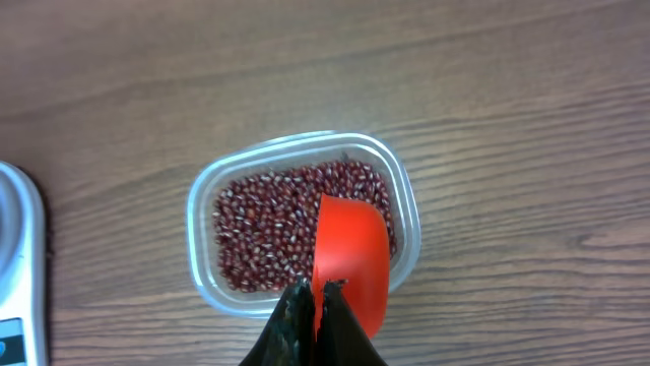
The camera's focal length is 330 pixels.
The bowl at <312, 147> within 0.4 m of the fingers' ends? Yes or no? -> yes
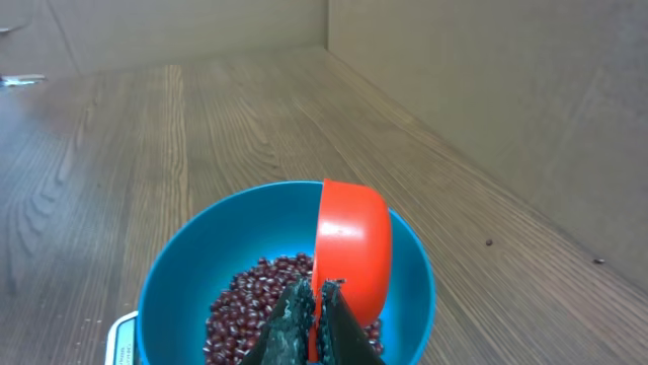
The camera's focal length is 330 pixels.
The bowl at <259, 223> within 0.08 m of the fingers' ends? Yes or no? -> no
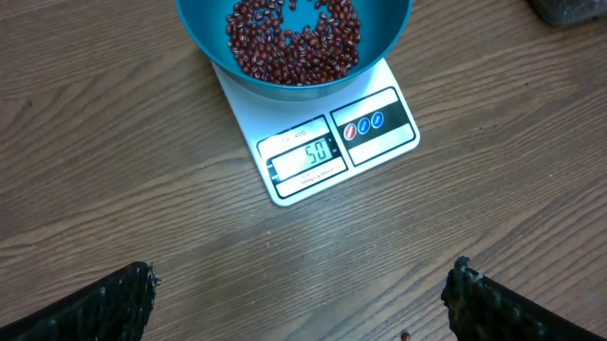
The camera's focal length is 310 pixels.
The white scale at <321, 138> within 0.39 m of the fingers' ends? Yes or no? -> yes
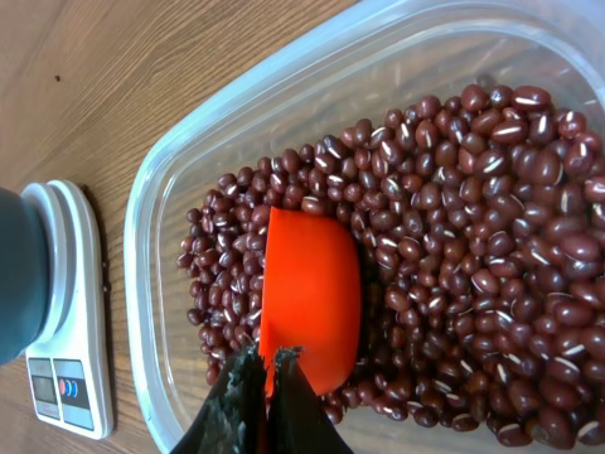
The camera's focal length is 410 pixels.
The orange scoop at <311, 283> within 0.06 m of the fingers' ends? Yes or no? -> yes
